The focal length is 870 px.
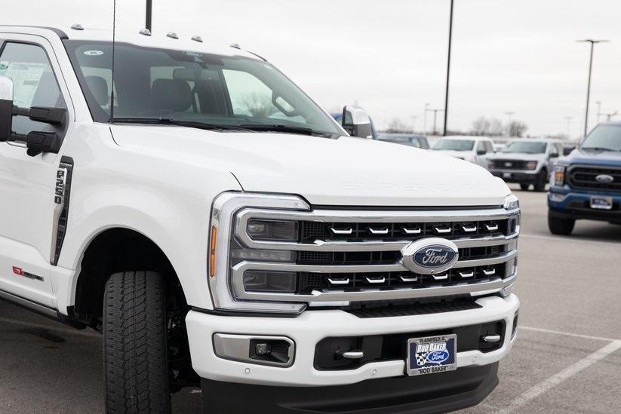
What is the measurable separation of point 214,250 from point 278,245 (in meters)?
0.25

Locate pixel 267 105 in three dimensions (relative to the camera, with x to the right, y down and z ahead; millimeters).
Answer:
(-261, -614, 5300)

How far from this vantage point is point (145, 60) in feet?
16.2

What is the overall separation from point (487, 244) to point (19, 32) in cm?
305

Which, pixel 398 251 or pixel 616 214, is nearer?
pixel 398 251

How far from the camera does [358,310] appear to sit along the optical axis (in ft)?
11.9

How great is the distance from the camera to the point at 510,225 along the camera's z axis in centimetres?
424

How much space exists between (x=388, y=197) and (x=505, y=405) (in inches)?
77.8

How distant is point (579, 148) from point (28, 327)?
10.5m

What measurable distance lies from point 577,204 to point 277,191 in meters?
11.1

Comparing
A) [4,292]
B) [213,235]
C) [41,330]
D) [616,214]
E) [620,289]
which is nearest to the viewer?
[213,235]

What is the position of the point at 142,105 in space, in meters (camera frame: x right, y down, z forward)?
(-0.89, -0.54, 4.63)

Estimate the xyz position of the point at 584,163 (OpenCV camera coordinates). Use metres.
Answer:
(4.27, -0.68, 13.69)

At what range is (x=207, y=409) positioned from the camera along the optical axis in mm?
3525

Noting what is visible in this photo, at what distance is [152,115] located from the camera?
4.60 metres

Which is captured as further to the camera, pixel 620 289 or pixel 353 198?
pixel 620 289

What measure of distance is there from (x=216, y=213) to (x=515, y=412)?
2.39 meters

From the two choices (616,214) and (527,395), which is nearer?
(527,395)

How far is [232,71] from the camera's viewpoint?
5.46 metres

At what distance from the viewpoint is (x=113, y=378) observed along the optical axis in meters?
3.68

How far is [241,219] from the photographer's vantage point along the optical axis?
3386 mm

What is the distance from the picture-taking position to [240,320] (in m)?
3.40

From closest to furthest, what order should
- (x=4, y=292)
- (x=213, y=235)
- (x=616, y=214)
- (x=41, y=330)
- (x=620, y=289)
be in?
(x=213, y=235)
(x=4, y=292)
(x=41, y=330)
(x=620, y=289)
(x=616, y=214)
